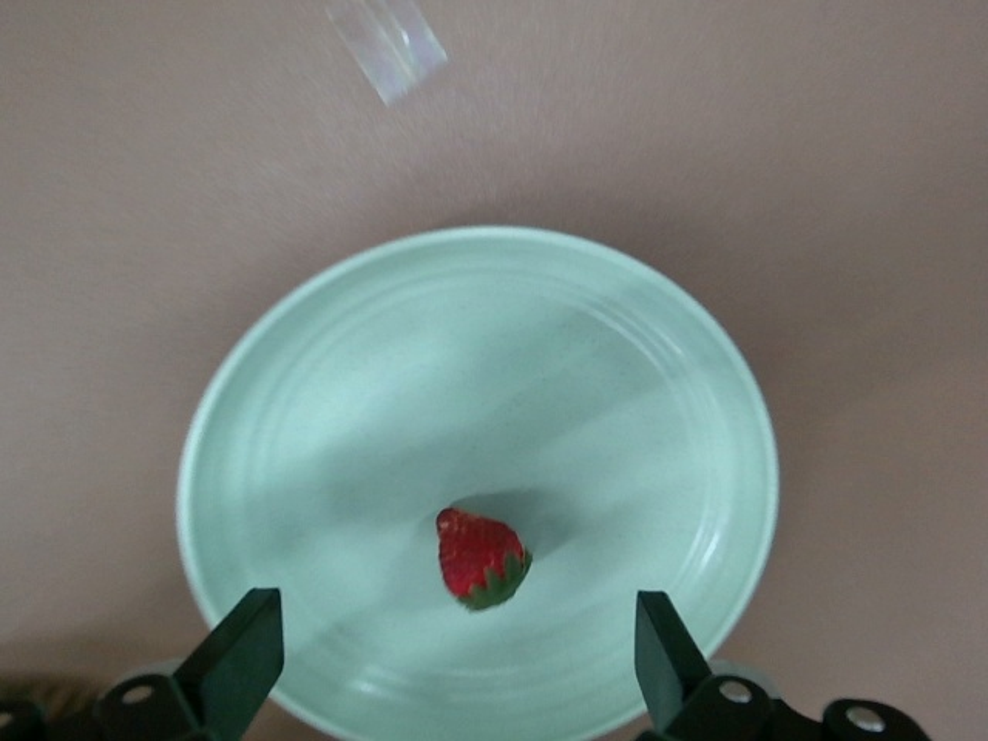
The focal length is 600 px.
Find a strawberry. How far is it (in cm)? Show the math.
Pixel: (482, 561)
Edges: (481, 516), (488, 607)
Size in the image = √((488 - 481)² + (607 - 516)²) = 91 px
True size ≈ 3.0 cm
Depth = focal length · true size / size in the image = 600 · 3.0 / 91 = 19.8 cm
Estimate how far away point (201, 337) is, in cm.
19.8
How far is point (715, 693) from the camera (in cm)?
10.4
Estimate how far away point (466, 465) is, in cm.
21.5
